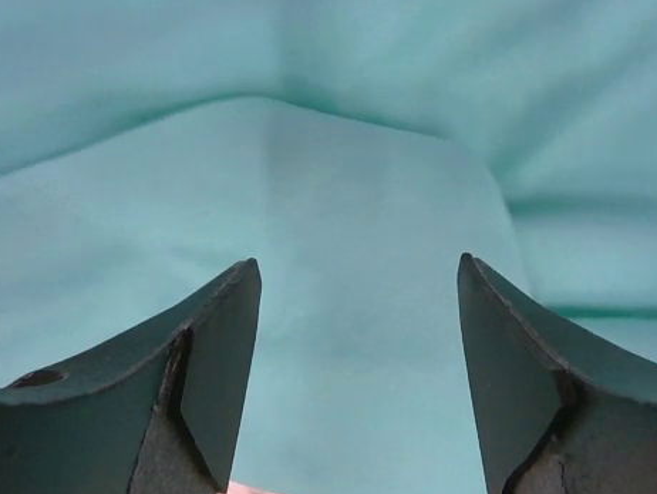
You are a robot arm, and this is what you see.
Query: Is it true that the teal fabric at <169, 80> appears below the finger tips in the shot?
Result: No.
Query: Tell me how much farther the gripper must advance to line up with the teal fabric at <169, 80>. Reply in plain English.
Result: Along the tool axis, the teal fabric at <169, 80> sits beyond the tool tip by 9.2 cm.
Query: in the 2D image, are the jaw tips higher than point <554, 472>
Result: Yes.
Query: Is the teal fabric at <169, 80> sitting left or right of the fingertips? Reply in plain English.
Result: To grasp the teal fabric at <169, 80>, the jaws have to slide left.
